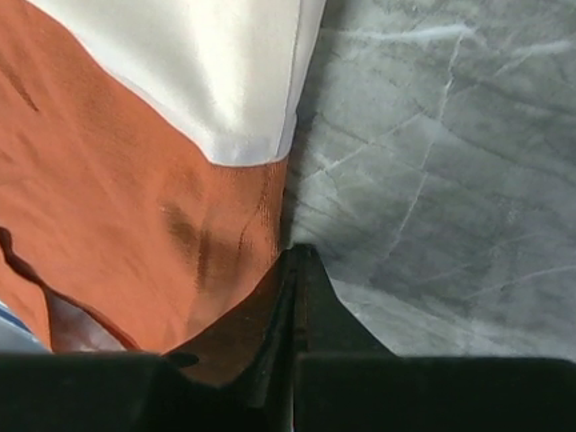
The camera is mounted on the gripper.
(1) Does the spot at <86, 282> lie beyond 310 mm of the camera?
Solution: no
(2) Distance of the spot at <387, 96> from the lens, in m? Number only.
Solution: 0.096
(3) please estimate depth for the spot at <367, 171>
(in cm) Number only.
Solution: 11.4
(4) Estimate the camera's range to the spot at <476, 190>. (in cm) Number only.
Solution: 10.4
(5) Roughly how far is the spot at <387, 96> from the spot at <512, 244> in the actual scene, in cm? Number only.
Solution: 4.4
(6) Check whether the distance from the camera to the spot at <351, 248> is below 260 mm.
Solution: yes
